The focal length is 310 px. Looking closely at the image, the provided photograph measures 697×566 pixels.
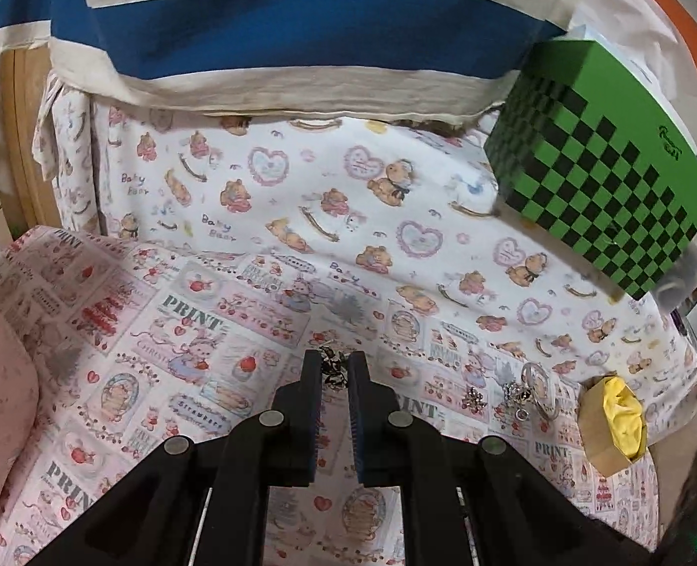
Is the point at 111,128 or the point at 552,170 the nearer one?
the point at 552,170

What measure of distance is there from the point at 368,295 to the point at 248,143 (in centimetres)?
16.9

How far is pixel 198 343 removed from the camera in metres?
0.197

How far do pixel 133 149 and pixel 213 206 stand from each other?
0.125 m

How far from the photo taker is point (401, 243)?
9.46 inches

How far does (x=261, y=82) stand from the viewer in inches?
6.40

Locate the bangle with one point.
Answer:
(539,391)

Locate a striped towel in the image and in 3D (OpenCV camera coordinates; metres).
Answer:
(282, 31), at (-0.037, -0.150, 0.134)

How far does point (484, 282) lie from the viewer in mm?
241

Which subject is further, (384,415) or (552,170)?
(552,170)

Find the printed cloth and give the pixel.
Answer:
[212, 345]

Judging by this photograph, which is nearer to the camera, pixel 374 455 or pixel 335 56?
pixel 374 455

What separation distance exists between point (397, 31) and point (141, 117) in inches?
9.88

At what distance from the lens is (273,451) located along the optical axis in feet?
0.220

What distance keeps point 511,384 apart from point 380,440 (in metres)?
0.251

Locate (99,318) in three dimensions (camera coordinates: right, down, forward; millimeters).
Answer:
(-193, 28, 180)

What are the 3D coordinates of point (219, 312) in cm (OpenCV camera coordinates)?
(-9.9, 2.3, 22.0)

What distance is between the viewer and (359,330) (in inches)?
9.79

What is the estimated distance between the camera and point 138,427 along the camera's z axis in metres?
0.142

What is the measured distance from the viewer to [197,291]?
22.6 cm

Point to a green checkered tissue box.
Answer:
(601, 166)
